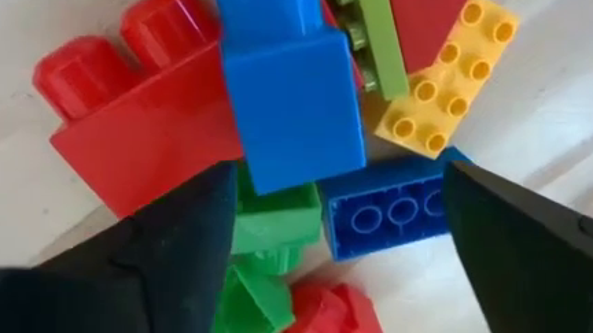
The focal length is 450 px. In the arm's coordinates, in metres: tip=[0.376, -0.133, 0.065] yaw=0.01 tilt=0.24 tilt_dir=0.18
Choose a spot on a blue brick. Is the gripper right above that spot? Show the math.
Blue brick: at (380, 200)
Where the gripper would land: (332, 159)
Error right in the image ≈ 0.036 m
Error up in the image ≈ -0.043 m
Image right, in the arm's axes = (cos(yaw), sin(yaw)) = (cos(0.01), sin(0.01)) = (1.000, 0.010)
Image up, in the arm's axes = (-sin(yaw), cos(yaw)) = (-0.010, 1.000)
Move = error right × image right + error up × image up = 0.036 × (1.000, 0.010) + (-0.043) × (-0.010, 1.000) = (0.036, -0.043) m
Goal = tip + move = (0.376, -0.133) + (0.036, -0.043) = (0.412, -0.176) m
Distance to move = √(0.036² + (-0.043)²) = 0.056 m
Lined up (within 0.02 m)? 0.056 ≥ 0.02, so no
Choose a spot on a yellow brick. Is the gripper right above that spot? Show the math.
Yellow brick: at (415, 121)
Where the gripper would land: (332, 159)
Error right in the image ≈ 0.046 m
Error up in the image ≈ -0.007 m (measured in the arm's xy plane; from this camera angle, the point appears above the landing spot)
Image right, in the arm's axes = (cos(yaw), sin(yaw)) = (cos(0.01), sin(0.01)) = (1.000, 0.010)
Image up, in the arm's axes = (-sin(yaw), cos(yaw)) = (-0.010, 1.000)
Move = error right × image right + error up × image up = 0.046 × (1.000, 0.010) + (-0.007) × (-0.010, 1.000) = (0.046, -0.007) m
Goal = tip + move = (0.376, -0.133) + (0.046, -0.007) = (0.422, -0.140) m
Distance to move = √(0.046² + (-0.007)²) = 0.047 m
Lined up (within 0.02 m)? 0.047 ≥ 0.02, so no
